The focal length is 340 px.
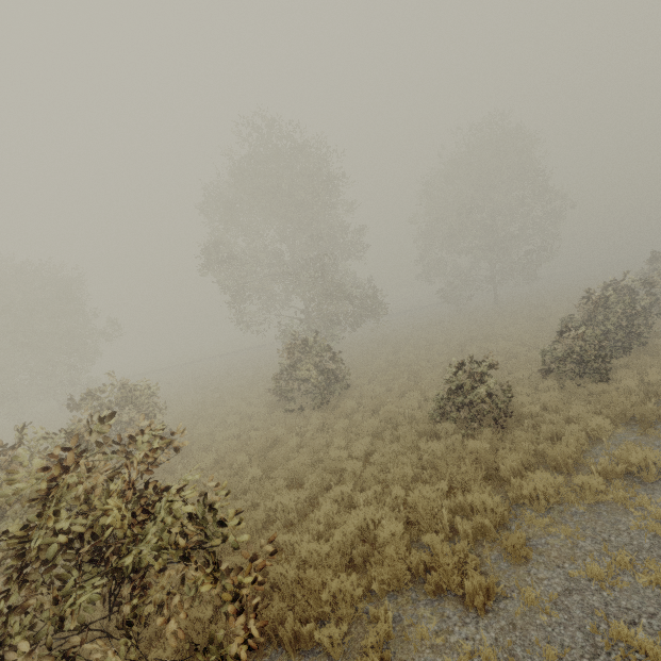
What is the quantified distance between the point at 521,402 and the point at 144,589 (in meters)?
10.4

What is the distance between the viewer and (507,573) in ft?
17.1

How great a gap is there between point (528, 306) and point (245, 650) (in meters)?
34.1

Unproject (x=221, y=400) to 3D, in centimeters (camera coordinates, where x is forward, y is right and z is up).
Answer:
(1982, -627, -406)

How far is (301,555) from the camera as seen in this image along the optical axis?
6.03 m

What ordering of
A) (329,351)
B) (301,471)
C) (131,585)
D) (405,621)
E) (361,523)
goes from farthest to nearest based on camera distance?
(329,351)
(301,471)
(361,523)
(405,621)
(131,585)

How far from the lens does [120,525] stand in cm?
397

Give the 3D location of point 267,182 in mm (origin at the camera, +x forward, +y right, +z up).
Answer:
(22660, -4183, 9869)

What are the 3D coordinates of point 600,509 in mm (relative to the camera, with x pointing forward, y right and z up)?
(6056, 4823, -3189)

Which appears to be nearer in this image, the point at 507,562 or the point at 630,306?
the point at 507,562

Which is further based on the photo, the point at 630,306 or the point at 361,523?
the point at 630,306

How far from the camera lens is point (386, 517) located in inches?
264

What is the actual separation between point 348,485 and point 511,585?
3.65m

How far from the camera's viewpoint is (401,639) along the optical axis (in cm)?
461

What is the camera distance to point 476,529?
6010 millimetres

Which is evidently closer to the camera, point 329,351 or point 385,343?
point 329,351

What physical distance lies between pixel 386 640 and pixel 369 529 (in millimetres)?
2485

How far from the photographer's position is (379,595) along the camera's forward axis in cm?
513

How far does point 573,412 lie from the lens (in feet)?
31.3

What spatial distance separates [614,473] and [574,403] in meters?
3.76

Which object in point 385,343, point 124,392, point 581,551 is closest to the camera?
point 581,551

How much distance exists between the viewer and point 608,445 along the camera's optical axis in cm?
773
